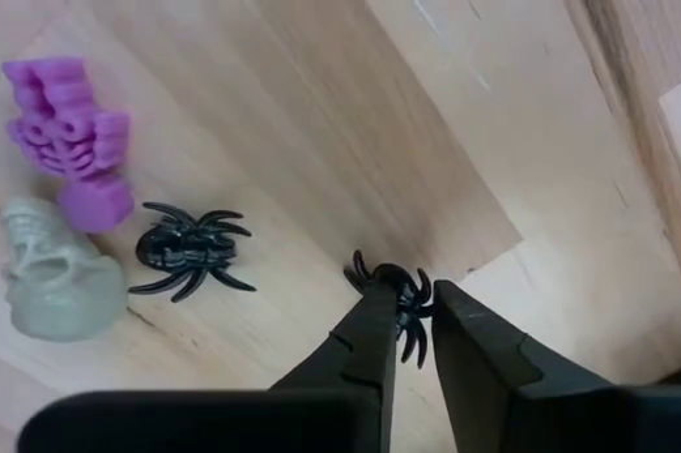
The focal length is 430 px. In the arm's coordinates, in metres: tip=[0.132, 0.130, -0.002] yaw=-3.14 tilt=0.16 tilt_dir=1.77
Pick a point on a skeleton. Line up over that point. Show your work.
Skeleton: at (67, 286)
Spot straight below the gripper: (422, 290)
Gap right in the image ≈ -0.078 m
Gap up in the image ≈ 0.015 m
Image right, in the arm's axes = (cos(yaw), sin(yaw)) = (cos(-3.14), sin(-3.14)) = (-1.000, -0.002)
Image up, in the arm's axes = (-sin(yaw), cos(yaw)) = (0.002, -1.000)
Move = gap right × image right + gap up × image up = -0.078 × (-1.000, -0.002) + 0.015 × (0.002, -1.000) = (0.078, -0.015) m
New position = tip + move = (0.132, 0.130) + (0.078, -0.015) = (0.210, 0.115) m
Length of the move = √(0.078² + (-0.015)²) = 0.079 m
Lined up to begin with (within 0.02 m)? 0.079 ≥ 0.02, so no
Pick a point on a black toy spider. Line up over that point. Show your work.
Black toy spider: at (186, 247)
Spot straight below the gripper: (422, 290)
Gap right in the image ≈ -0.057 m
Gap up in the image ≈ 0.017 m
Image right, in the arm's axes = (cos(yaw), sin(yaw)) = (cos(-3.14), sin(-3.14)) = (-1.000, -0.002)
Image up, in the arm's axes = (-sin(yaw), cos(yaw)) = (0.002, -1.000)
Move = gap right × image right + gap up × image up = -0.057 × (-1.000, -0.002) + 0.017 × (0.002, -1.000) = (0.057, -0.017) m
New position = tip + move = (0.132, 0.130) + (0.057, -0.017) = (0.189, 0.113) m
Length of the move = √(0.057² + (-0.017)²) = 0.059 m
Lined up to begin with (within 0.02 m)? 0.059 ≥ 0.02, so no
